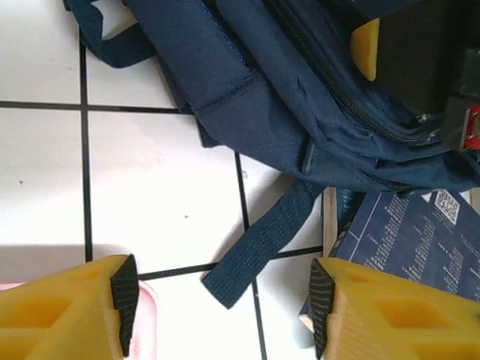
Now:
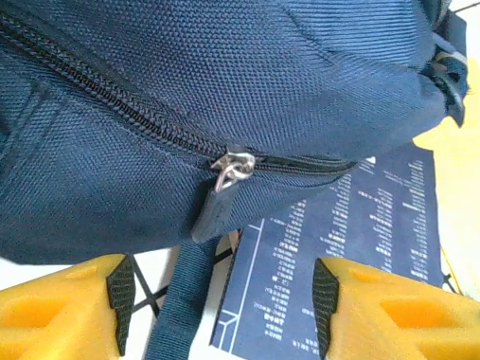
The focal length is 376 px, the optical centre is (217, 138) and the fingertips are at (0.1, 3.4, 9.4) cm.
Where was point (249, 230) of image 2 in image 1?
[350, 236]
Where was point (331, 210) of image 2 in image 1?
[415, 249]
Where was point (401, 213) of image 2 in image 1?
[468, 276]
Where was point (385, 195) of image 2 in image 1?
[458, 256]
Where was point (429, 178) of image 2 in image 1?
out of view
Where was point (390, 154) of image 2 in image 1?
[468, 224]
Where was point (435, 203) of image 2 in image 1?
out of view
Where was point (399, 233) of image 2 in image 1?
[463, 291]
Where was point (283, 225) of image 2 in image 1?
[376, 244]
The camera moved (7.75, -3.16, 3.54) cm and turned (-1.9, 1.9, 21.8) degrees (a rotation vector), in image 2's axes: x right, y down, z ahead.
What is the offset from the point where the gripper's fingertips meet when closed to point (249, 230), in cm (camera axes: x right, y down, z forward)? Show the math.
Match in image 1: (350, 236)
Lens distortion: small
Without the rotation = (350, 236) rotated by (1.9, -1.9, -21.8) degrees = (360, 169)
Shift in x = 360 - 249 = 111 px
Pixels from centre = 360 - 217 = 143 px
Depth = (focal length × move right - pixels from centre × move ahead) / shift = (376 × 7.75 - 143 × 3.54) / 111 = (2914 - 506.22) / 111 = 2407.78 / 111 = 21.7 cm
Right of the camera = (x - centre x) × depth / focal length = (249 - 217) × 21.7 / 376 = 1.8 cm
Down from the camera = (y - centre y) × depth / focal length = (230 - 138) × 21.7 / 376 = 5.3 cm
From the fingertips = (right, down, depth) - fingertips = (1.8, 5.3, 21.7) - (0.1, 3.4, 9.4) = (1.7, 1.9, 12.3) cm
If I closed now, would that point be between the fingertips? no
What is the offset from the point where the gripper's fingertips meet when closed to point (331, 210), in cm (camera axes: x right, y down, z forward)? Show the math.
Match in image 1: (415, 249)
Lens distortion: small
Without the rotation = (415, 249) rotated by (1.9, -1.9, -21.8) degrees = (422, 157)
Shift in x = 422 - 331 = 91 px
Pixels from centre = 422 - 217 = 205 px
Depth = (focal length × move right - pixels from centre × move ahead) / shift = (376 × 7.75 - 205 × 3.54) / 91 = (2914 - 725.7) / 91 = 2188.3 / 91 = 24.0 cm
Right of the camera = (x - centre x) × depth / focal length = (331 - 217) × 24.0 / 376 = 7.3 cm
Down from the camera = (y - centre y) × depth / focal length = (210 - 138) × 24.0 / 376 = 4.6 cm
From the fingertips = (right, down, depth) - fingertips = (7.3, 4.6, 24.0) - (0.1, 3.4, 9.4) = (7.2, 1.2, 14.6) cm
If I closed now, would that point be between the fingertips? no
